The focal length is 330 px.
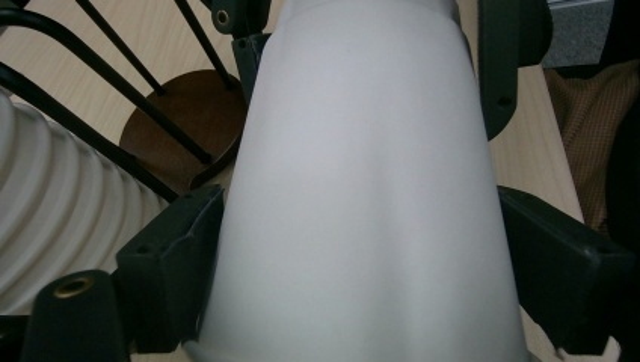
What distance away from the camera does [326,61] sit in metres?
0.068

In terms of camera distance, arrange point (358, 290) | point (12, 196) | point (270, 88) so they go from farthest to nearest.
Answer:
point (12, 196)
point (270, 88)
point (358, 290)

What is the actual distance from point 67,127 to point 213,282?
10.9 cm

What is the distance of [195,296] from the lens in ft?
0.235

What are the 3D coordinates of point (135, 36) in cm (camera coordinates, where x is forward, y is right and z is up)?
(34.5, -19.6, 15.3)

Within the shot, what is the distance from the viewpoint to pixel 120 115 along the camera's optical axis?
0.289 metres

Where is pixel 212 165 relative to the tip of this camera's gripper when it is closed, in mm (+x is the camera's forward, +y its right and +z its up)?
(107, -82, 18)

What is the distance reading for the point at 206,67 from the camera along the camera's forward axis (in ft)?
0.958

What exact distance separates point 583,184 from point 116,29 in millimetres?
461

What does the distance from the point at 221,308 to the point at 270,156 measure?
3.2 centimetres

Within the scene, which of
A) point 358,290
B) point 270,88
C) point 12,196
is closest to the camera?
point 358,290

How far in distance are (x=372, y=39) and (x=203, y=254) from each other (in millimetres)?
60

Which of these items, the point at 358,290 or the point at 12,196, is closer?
the point at 358,290

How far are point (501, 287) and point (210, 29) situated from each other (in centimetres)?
34.1

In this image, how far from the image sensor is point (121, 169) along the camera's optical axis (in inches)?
6.30

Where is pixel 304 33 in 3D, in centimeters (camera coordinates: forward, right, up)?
(7.5, -0.4, 3.4)

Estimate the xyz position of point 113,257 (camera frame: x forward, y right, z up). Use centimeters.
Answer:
(14.3, -9.0, -3.3)

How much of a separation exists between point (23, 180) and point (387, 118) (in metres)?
0.123

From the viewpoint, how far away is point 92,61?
0.143m

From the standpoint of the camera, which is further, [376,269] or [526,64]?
[526,64]

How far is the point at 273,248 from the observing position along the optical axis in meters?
0.059

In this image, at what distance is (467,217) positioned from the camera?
0.059 m

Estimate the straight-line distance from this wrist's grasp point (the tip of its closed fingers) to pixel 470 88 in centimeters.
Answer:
5.3

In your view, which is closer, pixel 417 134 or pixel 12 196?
pixel 417 134

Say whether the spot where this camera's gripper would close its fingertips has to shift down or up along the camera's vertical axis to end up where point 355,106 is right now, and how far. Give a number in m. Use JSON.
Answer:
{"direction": "up", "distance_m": 0.022}

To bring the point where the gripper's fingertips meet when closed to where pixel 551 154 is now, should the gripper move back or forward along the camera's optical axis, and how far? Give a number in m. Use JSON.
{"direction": "forward", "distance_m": 0.072}

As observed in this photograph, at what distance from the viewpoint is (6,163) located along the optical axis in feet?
0.346
